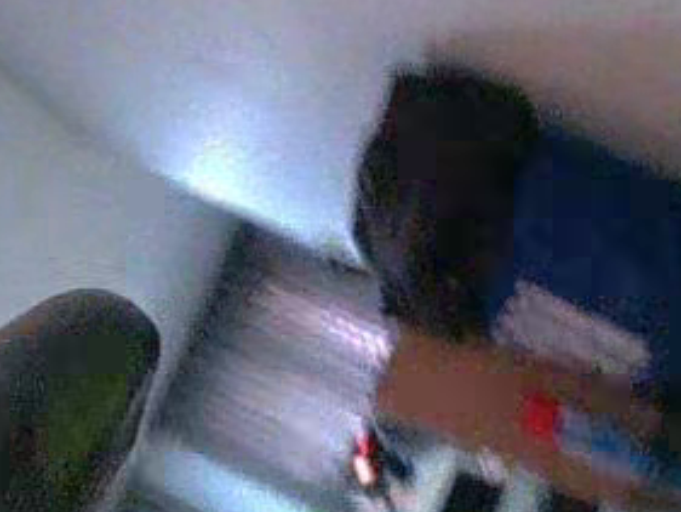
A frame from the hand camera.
(1) What's the 3D distance the spot at [144, 370] to the spot at [631, 23]? Use a full sentence.
Solution: The real-world distance between the spot at [144, 370] and the spot at [631, 23] is approximately 90.4 cm.
(2) How far from the camera would you say the spot at [631, 23] is? Use a full sentence.
Solution: The photo places the spot at [631, 23] at a depth of 91.9 cm.
(3) So how far is the spot at [47, 374] from the spot at [643, 3]? Use a full sentence.
Solution: The 3D distance between the spot at [47, 374] and the spot at [643, 3] comes to 88.5 cm.
(4) How far away does the spot at [643, 3] sit from the point where this was shot? Use a full sentence.
Solution: From where the picture was taken, the spot at [643, 3] is about 88.1 cm away.
(5) i need the depth for the spot at [144, 370]
Use a full sentence.
Solution: The spot at [144, 370] appears at a camera distance of 9.5 cm.
